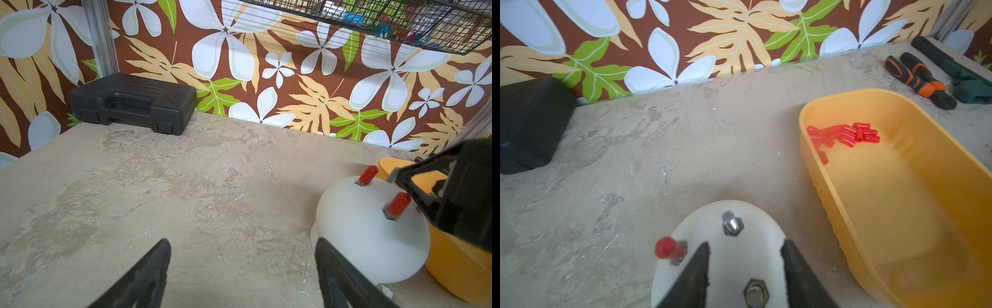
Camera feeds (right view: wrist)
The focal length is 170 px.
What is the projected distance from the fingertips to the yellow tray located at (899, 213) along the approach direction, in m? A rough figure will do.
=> 0.10
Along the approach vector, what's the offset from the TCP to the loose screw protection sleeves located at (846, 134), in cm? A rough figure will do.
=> 20
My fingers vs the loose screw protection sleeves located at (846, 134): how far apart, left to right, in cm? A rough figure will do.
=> right by 16
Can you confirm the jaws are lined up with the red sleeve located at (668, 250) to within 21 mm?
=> No.
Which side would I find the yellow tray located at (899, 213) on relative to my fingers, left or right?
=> right
